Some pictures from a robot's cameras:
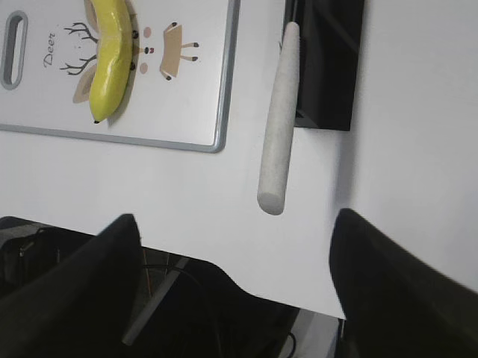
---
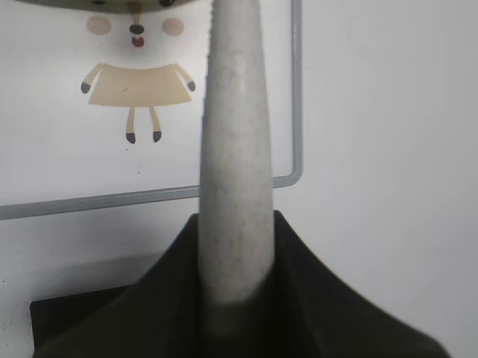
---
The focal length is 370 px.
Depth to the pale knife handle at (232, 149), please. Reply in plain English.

87 mm.

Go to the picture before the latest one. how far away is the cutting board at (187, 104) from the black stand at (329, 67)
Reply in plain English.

~159 mm

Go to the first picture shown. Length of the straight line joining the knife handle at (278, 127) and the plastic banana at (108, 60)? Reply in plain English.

Around 265 mm, point to point.

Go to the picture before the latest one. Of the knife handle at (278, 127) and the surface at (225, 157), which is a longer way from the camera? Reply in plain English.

The more distant is the surface at (225, 157).

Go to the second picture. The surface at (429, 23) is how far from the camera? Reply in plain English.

Around 278 mm.

